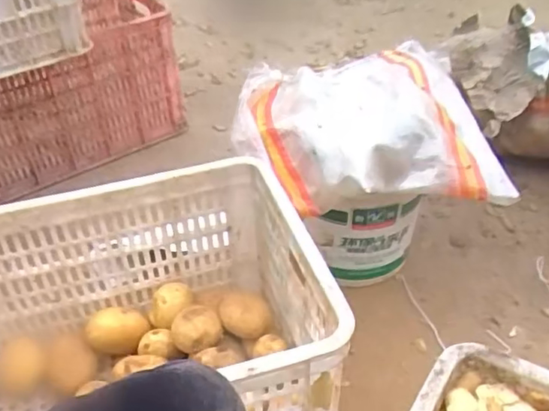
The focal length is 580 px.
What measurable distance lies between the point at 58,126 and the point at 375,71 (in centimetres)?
70.2

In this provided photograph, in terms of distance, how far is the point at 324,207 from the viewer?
31.68 inches

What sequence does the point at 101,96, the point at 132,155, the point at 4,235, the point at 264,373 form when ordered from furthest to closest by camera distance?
the point at 132,155 > the point at 101,96 > the point at 4,235 > the point at 264,373

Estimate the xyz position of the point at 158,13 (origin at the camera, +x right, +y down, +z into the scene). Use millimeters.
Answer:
(-231, -383, 1149)

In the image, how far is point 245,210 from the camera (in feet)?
2.74

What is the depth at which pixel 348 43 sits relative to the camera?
1.55 meters

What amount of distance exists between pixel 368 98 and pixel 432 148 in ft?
0.37

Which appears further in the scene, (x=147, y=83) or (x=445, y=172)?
(x=147, y=83)

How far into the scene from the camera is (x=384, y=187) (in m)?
0.78

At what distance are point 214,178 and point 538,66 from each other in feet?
1.98

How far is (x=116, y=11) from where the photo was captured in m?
1.16

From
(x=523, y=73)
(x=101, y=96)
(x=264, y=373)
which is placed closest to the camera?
(x=264, y=373)

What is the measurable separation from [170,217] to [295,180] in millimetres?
184

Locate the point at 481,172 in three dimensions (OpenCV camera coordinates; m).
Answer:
(0.276, -0.043, 0.773)

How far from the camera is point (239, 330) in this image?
81.4 cm

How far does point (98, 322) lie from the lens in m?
0.81

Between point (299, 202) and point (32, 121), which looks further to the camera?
point (32, 121)

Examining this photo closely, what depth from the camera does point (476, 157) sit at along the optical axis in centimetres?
77.8

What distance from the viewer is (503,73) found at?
1.00 m

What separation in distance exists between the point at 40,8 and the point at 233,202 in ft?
1.60

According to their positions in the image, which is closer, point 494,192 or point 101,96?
point 494,192

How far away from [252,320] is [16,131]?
0.71 m

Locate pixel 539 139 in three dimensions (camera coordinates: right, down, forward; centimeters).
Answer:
(46.7, -11.7, 102.4)
